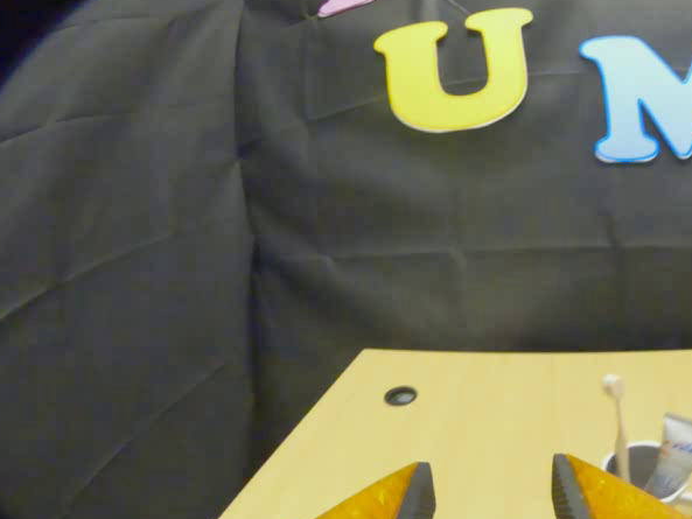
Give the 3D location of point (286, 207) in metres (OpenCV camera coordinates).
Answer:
(-0.151, -0.144, 0.893)

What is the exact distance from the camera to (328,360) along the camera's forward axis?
3.158ft

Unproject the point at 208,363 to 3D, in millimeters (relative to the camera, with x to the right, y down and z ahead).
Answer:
(-355, 260, 829)

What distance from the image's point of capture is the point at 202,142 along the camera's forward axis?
838 millimetres

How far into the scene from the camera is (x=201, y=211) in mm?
844

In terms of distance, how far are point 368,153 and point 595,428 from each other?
2.344 ft

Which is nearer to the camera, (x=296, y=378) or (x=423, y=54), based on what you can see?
(x=423, y=54)

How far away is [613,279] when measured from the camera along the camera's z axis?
57.9 centimetres

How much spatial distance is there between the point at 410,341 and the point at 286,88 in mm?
770

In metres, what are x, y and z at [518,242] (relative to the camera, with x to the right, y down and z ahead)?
(0.333, -0.044, 0.663)

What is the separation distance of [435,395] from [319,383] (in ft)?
1.786

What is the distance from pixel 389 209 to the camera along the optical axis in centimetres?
77.3

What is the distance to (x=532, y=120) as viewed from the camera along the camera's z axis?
0.595m

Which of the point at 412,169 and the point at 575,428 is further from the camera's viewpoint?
the point at 412,169

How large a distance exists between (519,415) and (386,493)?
42.4 cm

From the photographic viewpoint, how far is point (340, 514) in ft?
0.308

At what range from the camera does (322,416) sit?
55.0 centimetres

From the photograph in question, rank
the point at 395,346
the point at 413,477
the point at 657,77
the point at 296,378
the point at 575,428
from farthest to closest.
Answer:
the point at 296,378, the point at 395,346, the point at 657,77, the point at 575,428, the point at 413,477

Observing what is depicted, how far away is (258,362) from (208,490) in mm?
439

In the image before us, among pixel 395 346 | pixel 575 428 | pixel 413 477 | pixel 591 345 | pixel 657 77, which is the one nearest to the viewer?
pixel 413 477

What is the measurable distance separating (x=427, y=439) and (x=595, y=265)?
495mm

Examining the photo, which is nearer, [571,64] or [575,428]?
[575,428]

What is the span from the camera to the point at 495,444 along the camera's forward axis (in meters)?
0.387
